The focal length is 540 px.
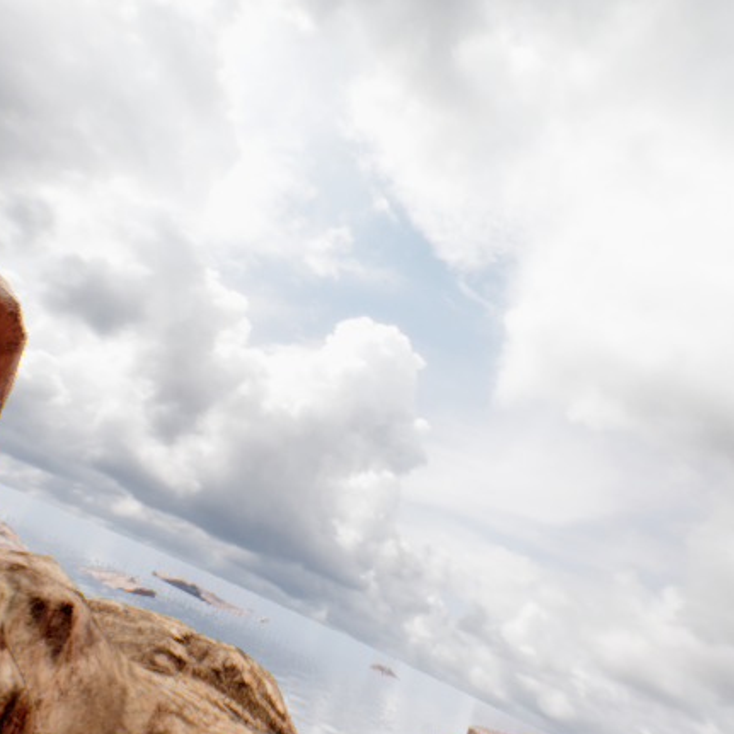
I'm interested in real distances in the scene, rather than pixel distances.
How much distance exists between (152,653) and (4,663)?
192 inches

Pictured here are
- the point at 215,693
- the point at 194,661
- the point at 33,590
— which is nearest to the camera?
the point at 33,590

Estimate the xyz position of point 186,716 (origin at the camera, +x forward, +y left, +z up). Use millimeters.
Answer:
(8279, 2595, -5049)

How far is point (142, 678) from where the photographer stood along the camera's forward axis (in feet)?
29.2

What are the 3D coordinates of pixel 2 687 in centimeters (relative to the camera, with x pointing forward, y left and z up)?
(623, 393, -345)

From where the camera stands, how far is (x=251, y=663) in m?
12.3

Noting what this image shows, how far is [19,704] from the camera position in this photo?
6294mm

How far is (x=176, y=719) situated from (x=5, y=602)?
284 centimetres

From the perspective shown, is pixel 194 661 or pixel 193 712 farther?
pixel 194 661

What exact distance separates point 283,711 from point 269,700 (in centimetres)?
37

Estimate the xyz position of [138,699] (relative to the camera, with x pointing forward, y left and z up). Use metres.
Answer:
(8.07, 3.20, -4.67)

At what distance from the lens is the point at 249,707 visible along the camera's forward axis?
1085 cm

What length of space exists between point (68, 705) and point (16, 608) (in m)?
1.49

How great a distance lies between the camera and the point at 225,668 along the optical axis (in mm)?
11518

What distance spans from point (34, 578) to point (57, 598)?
1.98 feet

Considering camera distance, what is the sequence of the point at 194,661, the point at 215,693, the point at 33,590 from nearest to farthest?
1. the point at 33,590
2. the point at 215,693
3. the point at 194,661

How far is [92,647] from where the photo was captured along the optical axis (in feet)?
27.9

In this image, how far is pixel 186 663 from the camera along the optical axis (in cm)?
1110

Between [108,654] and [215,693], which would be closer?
[108,654]

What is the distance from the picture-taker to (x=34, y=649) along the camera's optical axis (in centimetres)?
756

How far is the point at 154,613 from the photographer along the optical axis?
42.3ft

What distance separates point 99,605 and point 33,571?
12.7ft

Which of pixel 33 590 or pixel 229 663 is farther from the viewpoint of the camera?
pixel 229 663
